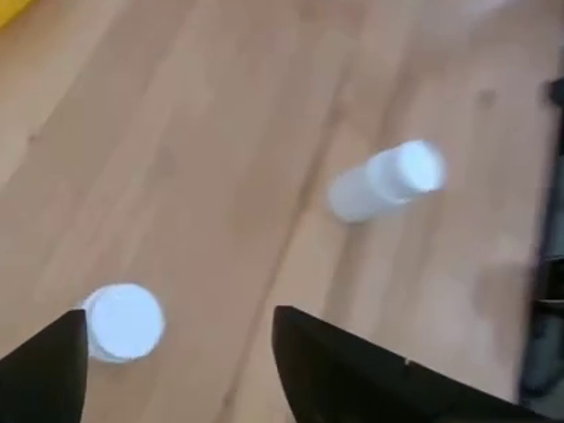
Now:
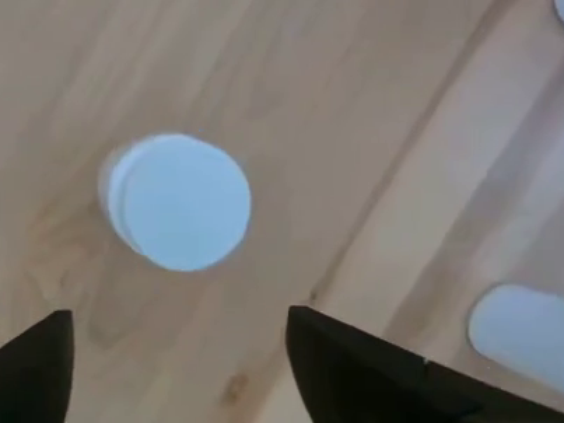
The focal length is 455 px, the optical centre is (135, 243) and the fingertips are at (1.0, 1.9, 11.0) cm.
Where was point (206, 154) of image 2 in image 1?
[135, 288]
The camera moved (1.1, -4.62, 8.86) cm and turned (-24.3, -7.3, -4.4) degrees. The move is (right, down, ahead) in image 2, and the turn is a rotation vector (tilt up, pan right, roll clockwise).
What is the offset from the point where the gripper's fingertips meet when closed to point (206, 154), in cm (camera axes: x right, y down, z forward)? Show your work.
Same point in image 1: (135, 288)
Lens distortion: small
Corrected for the turn = (135, 288) rotated by (24.3, 7.3, 4.4) degrees = (200, 91)
Shift in y = 91 - 154 = -63 px
Pixels from centre = 91 - 243 = -152 px
Depth = (focal length * move down - pixels from centre * move ahead) / shift = (455 * (-4.62) - (-152) * 8.86) / (-63) = (-2102.1 - (-1346.72)) / (-63) = -755.38 / (-63) = 12.0 cm
Right of the camera = (x - centre x) * depth / focal length = (206 - 135) * 12.0 / 455 = 1.9 cm
Down from the camera = (y - centre y) * depth / focal length = (154 - 243) * 12.0 / 455 = -2.3 cm
From the fingertips = (right, down, depth) - fingertips = (1.9, -2.3, 12.0) - (1.0, 1.9, 11.0) = (0.9, -4.2, 1.0) cm
Between the fingers? no
